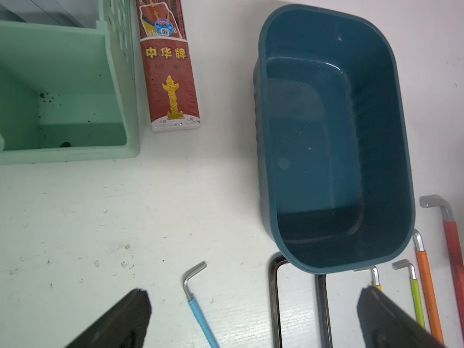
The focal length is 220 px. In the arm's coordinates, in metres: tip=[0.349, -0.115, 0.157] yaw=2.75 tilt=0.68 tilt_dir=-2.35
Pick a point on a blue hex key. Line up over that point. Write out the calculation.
Blue hex key: pixel (202, 323)
Going straight down, the gripper lands at: (213, 244)
Offset right in the image ≈ -0.009 m
Offset up in the image ≈ -0.070 m
Image right, in the arm's axes = (cos(yaw), sin(yaw)) = (cos(2.75), sin(2.75)) = (-0.924, 0.382)
Image up, in the arm's axes = (-sin(yaw), cos(yaw)) = (-0.382, -0.924)
Move = offset right · image right + offset up · image up = -0.009 · (-0.924, 0.382) + (-0.070) · (-0.382, -0.924) = (0.035, 0.061) m
Target = tip + move = (0.349, -0.115) + (0.035, 0.061) = (0.384, -0.054) m
Length of the move = √(0.035² + 0.061²) = 0.070 m
Lined up before the move (within 0.02 m)? 0.070 ≥ 0.02, so no
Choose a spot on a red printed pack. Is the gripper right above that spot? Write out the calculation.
Red printed pack: pixel (170, 80)
Going straight down, the gripper lands at: (213, 244)
Offset right in the image ≈ -0.051 m
Offset up in the image ≈ 0.157 m
Image right, in the arm's axes = (cos(yaw), sin(yaw)) = (cos(2.75), sin(2.75)) = (-0.924, 0.382)
Image up, in the arm's axes = (-sin(yaw), cos(yaw)) = (-0.382, -0.924)
Move = offset right · image right + offset up · image up = -0.051 · (-0.924, 0.382) + 0.157 · (-0.382, -0.924) = (-0.013, -0.165) m
Target = tip + move = (0.349, -0.115) + (-0.013, -0.165) = (0.336, -0.280) m
Length of the move = √((-0.013)² + (-0.165)²) = 0.166 m
Lined up (within 0.02 m)? 0.166 ≥ 0.02, so no
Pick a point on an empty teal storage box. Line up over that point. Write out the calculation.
Empty teal storage box: pixel (333, 131)
Going straight down, the gripper lands at: (213, 244)
Offset right in the image ≈ 0.152 m
Offset up in the image ≈ 0.130 m
Image right, in the arm's axes = (cos(yaw), sin(yaw)) = (cos(2.75), sin(2.75)) = (-0.924, 0.382)
Image up, in the arm's axes = (-sin(yaw), cos(yaw)) = (-0.382, -0.924)
Move = offset right · image right + offset up · image up = 0.152 · (-0.924, 0.382) + 0.130 · (-0.382, -0.924) = (-0.190, -0.062) m
Target = tip + move = (0.349, -0.115) + (-0.190, -0.062) = (0.159, -0.177) m
Length of the move = √((-0.190)² + (-0.062)²) = 0.200 m
Lined up before the move (within 0.02 m)? 0.200 ≥ 0.02, so no
